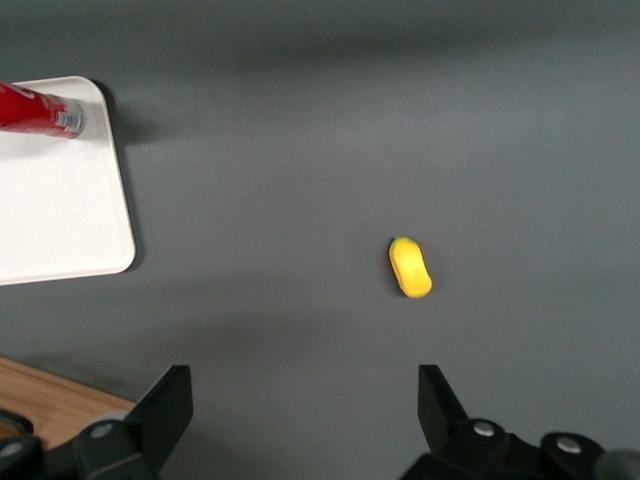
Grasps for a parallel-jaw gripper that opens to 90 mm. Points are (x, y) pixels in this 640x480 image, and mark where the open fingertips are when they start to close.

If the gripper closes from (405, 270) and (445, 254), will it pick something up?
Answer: No

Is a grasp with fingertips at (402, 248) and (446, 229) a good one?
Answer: No

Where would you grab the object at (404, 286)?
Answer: [[387, 274], [427, 259]]

